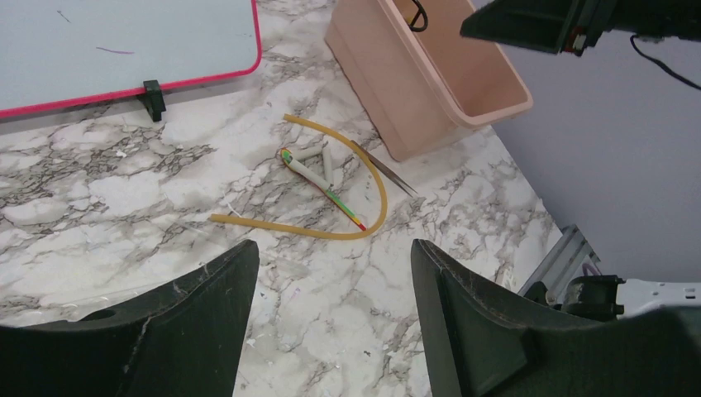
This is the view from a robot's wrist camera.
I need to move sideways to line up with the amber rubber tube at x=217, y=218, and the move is 5.2 in left.
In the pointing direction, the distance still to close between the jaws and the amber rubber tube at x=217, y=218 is 5.7 in.
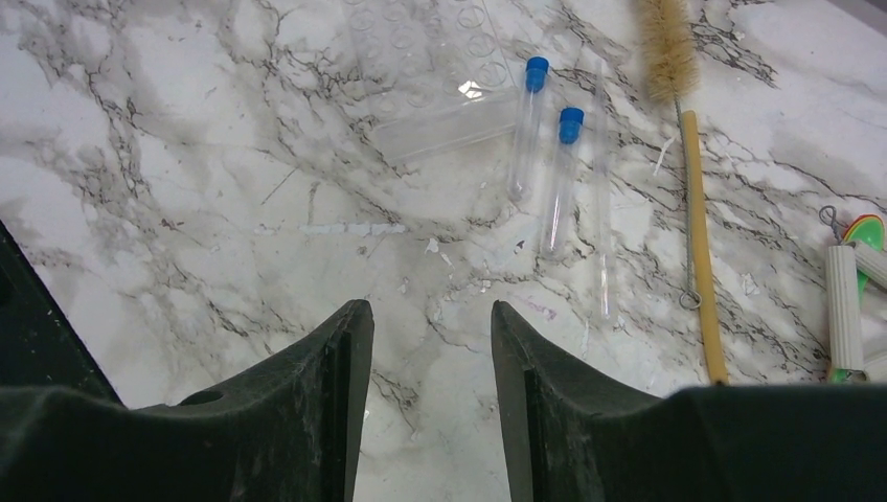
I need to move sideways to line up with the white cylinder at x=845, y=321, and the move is 7.1 in right.
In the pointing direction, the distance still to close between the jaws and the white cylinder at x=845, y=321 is 0.8 in.
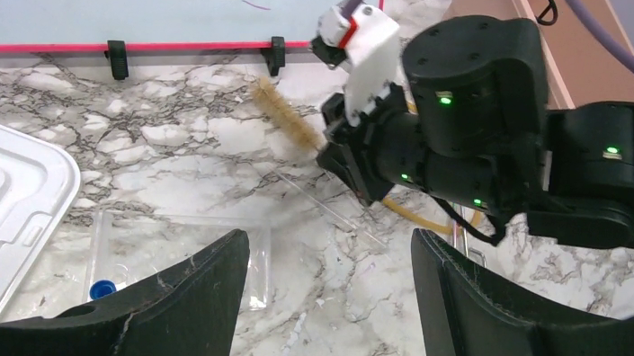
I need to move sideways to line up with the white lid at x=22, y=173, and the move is 9.4 in left.
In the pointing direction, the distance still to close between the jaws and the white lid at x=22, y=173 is 4.6 in.
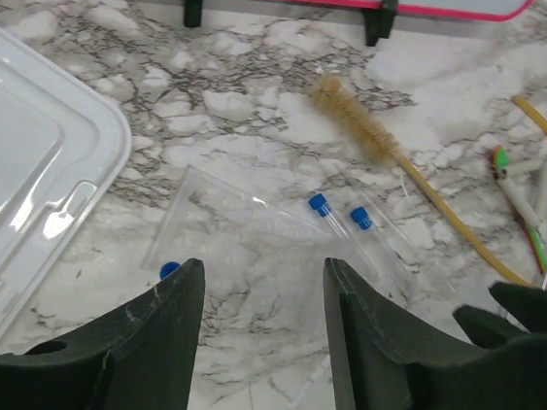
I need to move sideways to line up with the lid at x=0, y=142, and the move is 6.9 in left.
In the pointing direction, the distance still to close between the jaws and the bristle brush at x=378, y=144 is 7.0 in.
